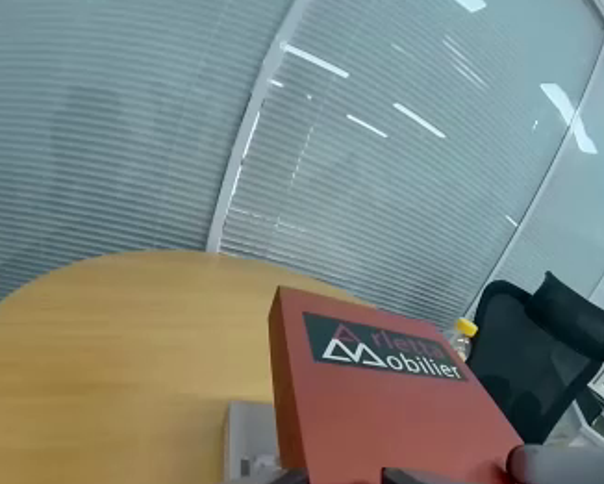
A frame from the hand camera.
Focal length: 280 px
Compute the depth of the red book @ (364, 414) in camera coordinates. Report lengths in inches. ~4.3 in
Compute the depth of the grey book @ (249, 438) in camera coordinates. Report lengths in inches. ~9.0 in
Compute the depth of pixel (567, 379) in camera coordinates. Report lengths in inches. ~21.7 in
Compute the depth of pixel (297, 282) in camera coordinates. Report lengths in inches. ~31.8 in
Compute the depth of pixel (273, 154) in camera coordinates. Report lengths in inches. ~31.9 in
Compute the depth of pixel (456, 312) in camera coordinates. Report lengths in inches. ~43.2 in
